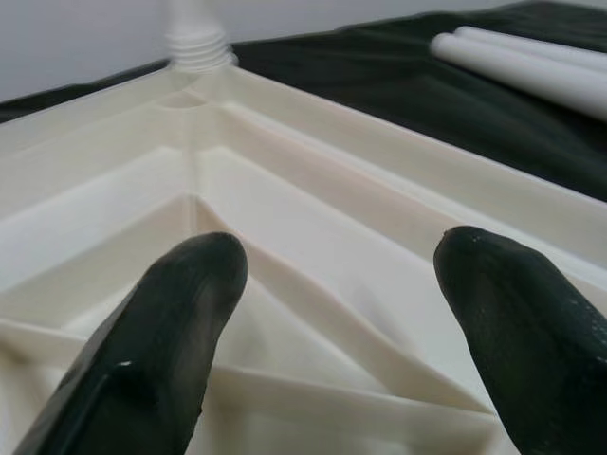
What's the z-distance of the spot at (x=478, y=93) from the camera (m)? Roughly is fine. Answer in a sentence.
=> The depth is 0.32 m.
What's the z-distance of the spot at (x=563, y=117) from the camera (m)? Roughly is fine. Answer in a sentence.
=> The depth is 0.29 m.
What's the z-distance of the spot at (x=271, y=436) from the camera (m)? Roughly is fine. Answer in a sentence.
=> The depth is 0.12 m.
What's the z-distance of the spot at (x=486, y=173) from the camera (m)? Roughly is fine. Answer in a sentence.
=> The depth is 0.19 m.
What's the z-distance of the spot at (x=356, y=190) from the camera (m)? Roughly is fine. Answer in a sentence.
=> The depth is 0.21 m.
What's the z-distance of the spot at (x=229, y=125) from the camera (m)? Roughly is fine. Answer in a sentence.
=> The depth is 0.25 m.
Based on this photo, what's the distance between the spot at (x=271, y=436) and the spot at (x=486, y=173) (m)? Roughly is fine. Tell me briefly.
=> Best guess: 0.15 m.
The spot at (x=356, y=190) and the spot at (x=542, y=408): distance (m)? Roughly is fine. Tell me briefly.
=> Best guess: 0.15 m.
